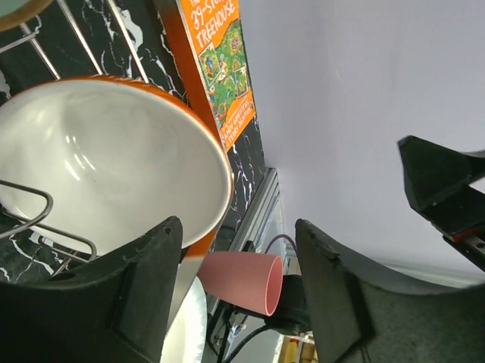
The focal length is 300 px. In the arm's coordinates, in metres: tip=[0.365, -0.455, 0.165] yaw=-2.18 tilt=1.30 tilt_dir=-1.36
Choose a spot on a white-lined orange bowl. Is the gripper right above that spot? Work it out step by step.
White-lined orange bowl: at (148, 177)
Going straight down, the gripper lands at: (110, 209)
Gap right in the image ≈ 0.009 m
Gap up in the image ≈ 0.020 m
Image right, in the arm's axes = (cos(yaw), sin(yaw)) = (cos(-2.18), sin(-2.18)) = (-0.572, -0.820)
Image up, in the arm's axes = (-sin(yaw), cos(yaw)) = (0.820, -0.572)
Move = gap right × image right + gap up × image up = 0.009 × (-0.572, -0.820) + 0.020 × (0.820, -0.572) = (0.011, -0.019) m
Goal = tip + move = (0.365, -0.455) + (0.011, -0.019) = (0.376, -0.474) m
Length of the move = √(0.011² + (-0.019)²) = 0.022 m
Lined up (within 0.02 m)? 0.022 ≥ 0.02, so no
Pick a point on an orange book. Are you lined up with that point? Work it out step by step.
Orange book: at (202, 28)
Going straight down, the gripper lands at: (110, 209)
Gap right in the image ≈ 0.165 m
Gap up in the image ≈ 0.178 m
Image right, in the arm's axes = (cos(yaw), sin(yaw)) = (cos(-2.18), sin(-2.18)) = (-0.572, -0.820)
Image up, in the arm's axes = (-sin(yaw), cos(yaw)) = (0.820, -0.572)
Move = gap right × image right + gap up × image up = 0.165 × (-0.572, -0.820) + 0.178 × (0.820, -0.572) = (0.052, -0.237) m
Goal = tip + move = (0.365, -0.455) + (0.052, -0.237) = (0.417, -0.692) m
Length of the move = √(0.052² + (-0.237)²) = 0.243 m
Lined up (within 0.02 m)? 0.243 ≥ 0.02, so no
